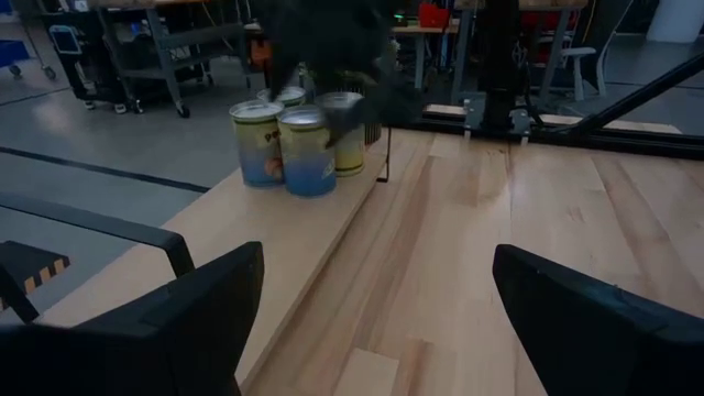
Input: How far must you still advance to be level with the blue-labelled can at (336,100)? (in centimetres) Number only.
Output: 37.7
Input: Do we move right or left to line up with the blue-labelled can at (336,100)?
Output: left
